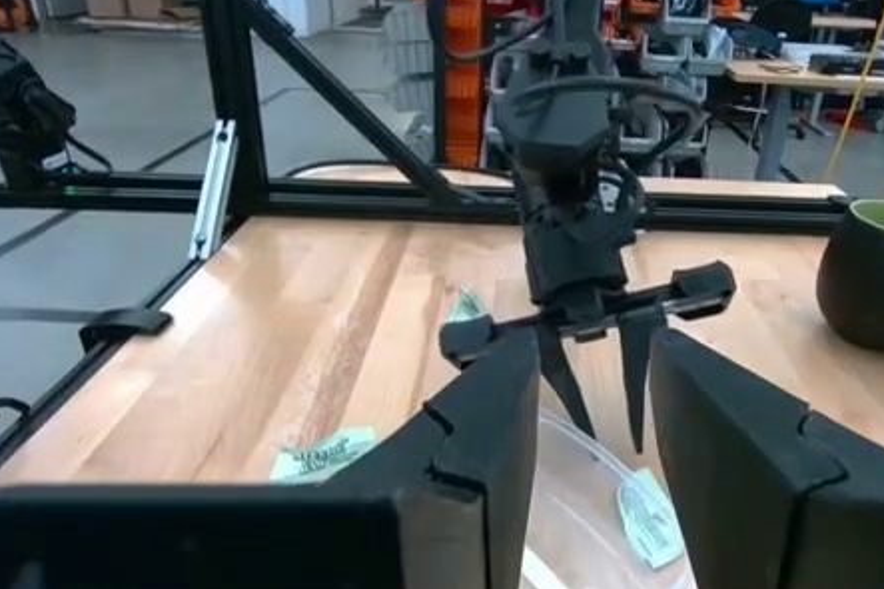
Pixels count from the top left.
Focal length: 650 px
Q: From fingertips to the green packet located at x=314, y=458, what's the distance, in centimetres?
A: 32.5
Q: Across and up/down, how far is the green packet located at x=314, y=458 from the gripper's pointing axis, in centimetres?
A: left: 13.8; down: 19.8
